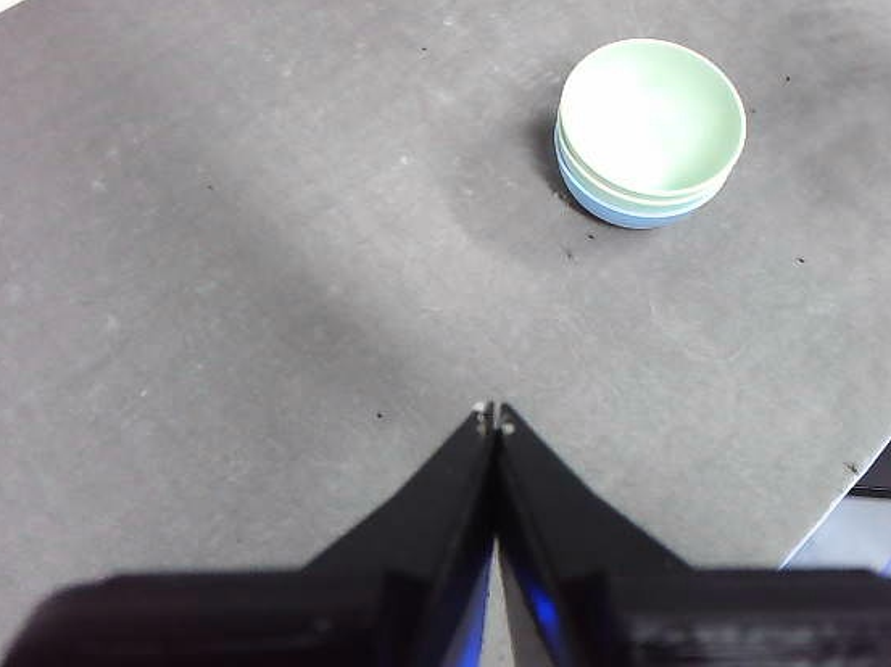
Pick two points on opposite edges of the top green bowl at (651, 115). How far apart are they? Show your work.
Actual size ~ 14.0 cm
Opposite edges: (561, 100), (742, 136)
Size in the image = sqrt((742 - 561)**2 + (136 - 100)**2) = 185 px
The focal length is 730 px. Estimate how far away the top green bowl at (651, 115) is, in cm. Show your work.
Depth = focal length * actual size / size in the image = 730 * 14.0 / 185 = 55.2 cm
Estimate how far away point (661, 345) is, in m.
0.549
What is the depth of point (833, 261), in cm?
58.9
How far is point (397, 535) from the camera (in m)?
0.085
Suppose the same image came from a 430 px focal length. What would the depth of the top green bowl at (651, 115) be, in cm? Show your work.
Depth = focal length * actual size / size in the image = 430 * 14.0 / 185 = 32.5 cm
